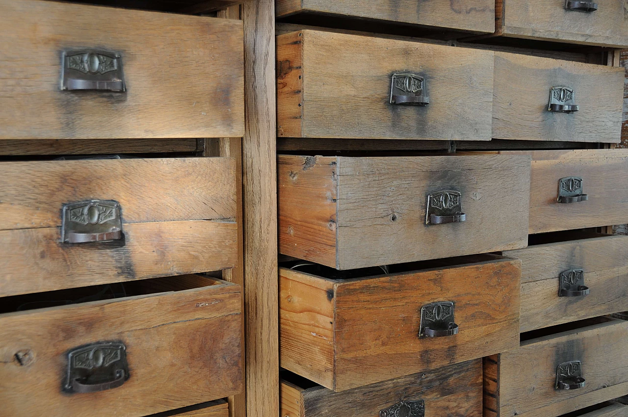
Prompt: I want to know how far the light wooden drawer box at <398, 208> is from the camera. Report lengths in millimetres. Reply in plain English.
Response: The light wooden drawer box at <398, 208> is at a depth of 1149mm.

